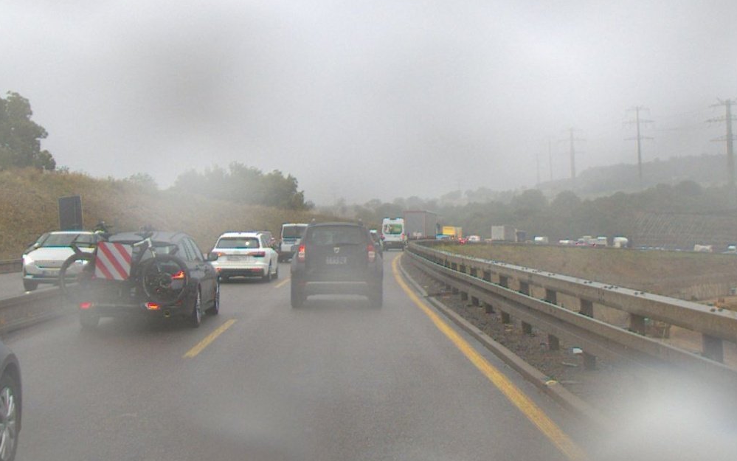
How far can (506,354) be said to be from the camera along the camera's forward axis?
13.9 meters

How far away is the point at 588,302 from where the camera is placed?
1205cm

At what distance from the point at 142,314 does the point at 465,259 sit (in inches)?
322

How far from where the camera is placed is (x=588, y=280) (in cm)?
1209

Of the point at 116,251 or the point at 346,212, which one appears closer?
the point at 116,251

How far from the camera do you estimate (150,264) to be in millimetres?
16726

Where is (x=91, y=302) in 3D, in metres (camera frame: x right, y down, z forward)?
(-3.83, 0.95, 16.42)

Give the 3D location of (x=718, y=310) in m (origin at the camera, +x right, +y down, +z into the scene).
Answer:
(2.37, 0.51, 8.07)

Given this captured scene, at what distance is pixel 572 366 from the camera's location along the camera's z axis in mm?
12218

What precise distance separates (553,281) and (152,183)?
19.9ft

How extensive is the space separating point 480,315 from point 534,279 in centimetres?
451

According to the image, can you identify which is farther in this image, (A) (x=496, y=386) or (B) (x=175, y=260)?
(B) (x=175, y=260)

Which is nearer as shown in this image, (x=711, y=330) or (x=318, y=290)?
(x=711, y=330)

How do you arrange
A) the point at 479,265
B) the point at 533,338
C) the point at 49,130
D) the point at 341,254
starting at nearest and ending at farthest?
the point at 533,338
the point at 49,130
the point at 479,265
the point at 341,254

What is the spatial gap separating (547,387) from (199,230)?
718cm

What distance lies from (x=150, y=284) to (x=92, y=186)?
4.99 ft

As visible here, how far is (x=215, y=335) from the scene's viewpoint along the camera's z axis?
55.3 ft

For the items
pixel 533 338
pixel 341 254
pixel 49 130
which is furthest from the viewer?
pixel 341 254

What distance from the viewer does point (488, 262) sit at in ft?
64.5

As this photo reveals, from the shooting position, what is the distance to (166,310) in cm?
1701

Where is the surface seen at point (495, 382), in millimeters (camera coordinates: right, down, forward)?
(1248, 1425, 11768)

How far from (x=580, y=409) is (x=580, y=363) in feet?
8.68

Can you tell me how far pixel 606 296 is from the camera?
10.9 m
